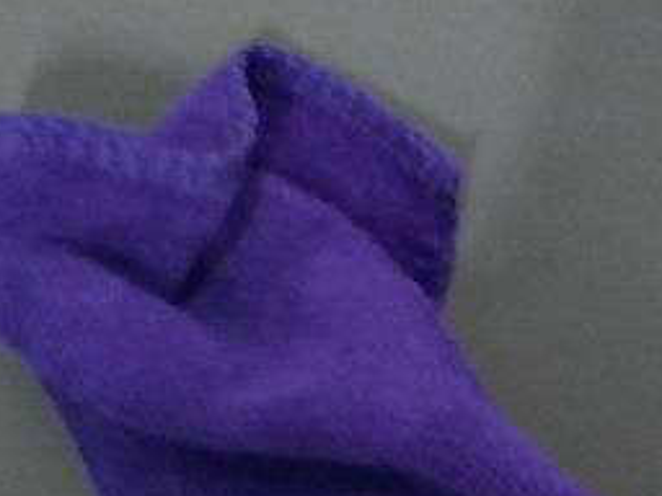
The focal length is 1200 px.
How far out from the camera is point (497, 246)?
18.9 centimetres

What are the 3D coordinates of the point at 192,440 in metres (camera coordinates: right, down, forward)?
(-0.018, 0.025, 0.162)

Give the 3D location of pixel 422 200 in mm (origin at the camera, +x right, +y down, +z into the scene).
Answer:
(14, -7, 182)

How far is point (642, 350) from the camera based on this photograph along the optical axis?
187mm

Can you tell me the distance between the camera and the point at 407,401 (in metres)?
0.156

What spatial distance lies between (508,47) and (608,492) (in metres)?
0.073

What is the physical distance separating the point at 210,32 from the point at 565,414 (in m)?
0.083

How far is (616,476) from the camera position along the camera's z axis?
0.188m

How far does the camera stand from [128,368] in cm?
16.1

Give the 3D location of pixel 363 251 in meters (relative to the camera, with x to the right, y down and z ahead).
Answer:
(0.005, 0.001, 0.175)

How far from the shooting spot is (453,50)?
18.9 centimetres

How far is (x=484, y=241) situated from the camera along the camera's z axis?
18.9cm

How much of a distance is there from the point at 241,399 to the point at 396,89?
59 millimetres

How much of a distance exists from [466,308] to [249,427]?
0.153 ft

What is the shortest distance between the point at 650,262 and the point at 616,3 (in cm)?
4.2

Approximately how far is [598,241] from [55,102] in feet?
0.294

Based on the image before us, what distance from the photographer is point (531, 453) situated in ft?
0.530

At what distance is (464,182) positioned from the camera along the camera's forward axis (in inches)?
7.45
